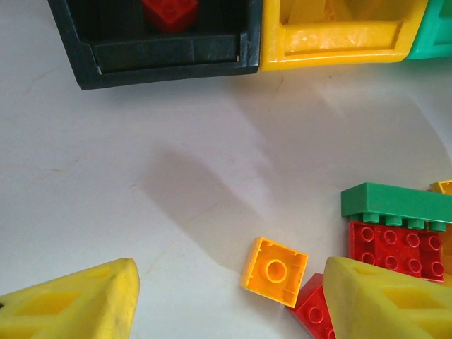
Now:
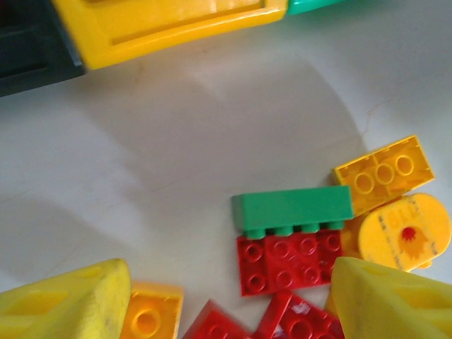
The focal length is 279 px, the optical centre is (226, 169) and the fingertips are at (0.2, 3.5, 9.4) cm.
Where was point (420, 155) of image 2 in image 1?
out of view
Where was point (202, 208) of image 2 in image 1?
[318, 195]
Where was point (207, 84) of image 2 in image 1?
[330, 101]
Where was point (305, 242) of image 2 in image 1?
[410, 236]
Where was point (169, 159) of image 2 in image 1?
[296, 151]
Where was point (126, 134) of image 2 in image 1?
[265, 126]
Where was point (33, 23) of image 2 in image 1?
[246, 31]
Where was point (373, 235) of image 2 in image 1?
out of view
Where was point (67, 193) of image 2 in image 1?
[215, 160]
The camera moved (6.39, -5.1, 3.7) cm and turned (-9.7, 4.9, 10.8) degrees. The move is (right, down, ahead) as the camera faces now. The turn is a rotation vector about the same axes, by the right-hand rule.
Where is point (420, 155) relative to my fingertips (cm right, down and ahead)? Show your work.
Match in image 1: out of view, so can't triangulate
Depth: about 17.8 cm
Right of the camera: about 12.6 cm
Down from the camera: about -0.9 cm
Offset = (right, down, depth) - fingertips = (12.6, -0.9, 17.8) - (0.2, 3.5, 9.4) = (12.4, -4.4, 8.4) cm
Would the fingertips close on that exact spot? no
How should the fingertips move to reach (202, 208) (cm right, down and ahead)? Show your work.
Match in image 1: (318, 195)
Lens distortion: small
With the camera's turn undone = (318, 195) rotated by (9.7, -4.9, -10.8) degrees = (291, 133)
Parallax in x = 291 - 202 = 89 px
Pixels from centre = 291 - 226 = 65 px
Depth = (focal length * move right - pixels from centre * move ahead) / parallax = (279 * 6.39 - 65 * 3.7) / 89 = (1782.81 - 240.5) / 89 = 1542.31 / 89 = 17.3 cm
Right of the camera = (x - centre x) * depth / focal length = (202 - 226) * 17.3 / 279 = -1.5 cm
Down from the camera = (y - centre y) * depth / focal length = (208 - 169) * 17.3 / 279 = 2.4 cm
Offset = (right, down, depth) - fingertips = (-1.5, 2.4, 17.3) - (0.2, 3.5, 9.4) = (-1.7, -1.1, 7.9) cm
Would the fingertips close on that exact spot? no
